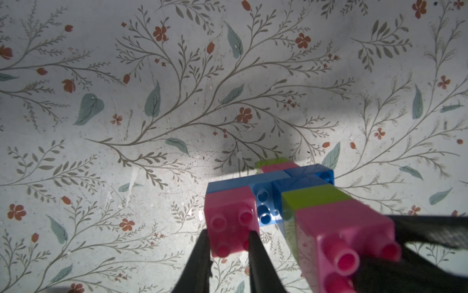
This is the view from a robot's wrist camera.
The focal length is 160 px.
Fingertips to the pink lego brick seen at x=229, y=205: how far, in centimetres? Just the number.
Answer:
1.8
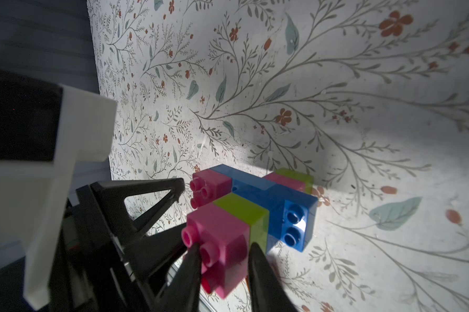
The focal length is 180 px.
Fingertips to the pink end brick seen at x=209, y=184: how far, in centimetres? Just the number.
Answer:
5.8
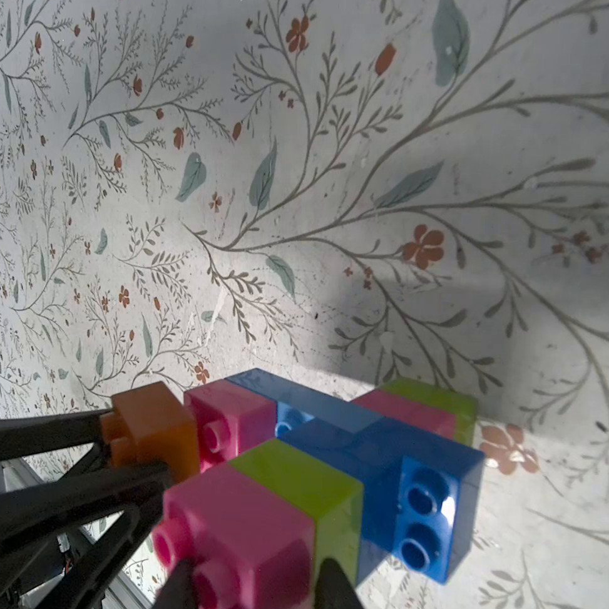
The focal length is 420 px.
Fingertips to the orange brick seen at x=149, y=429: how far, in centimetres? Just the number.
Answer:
5.4
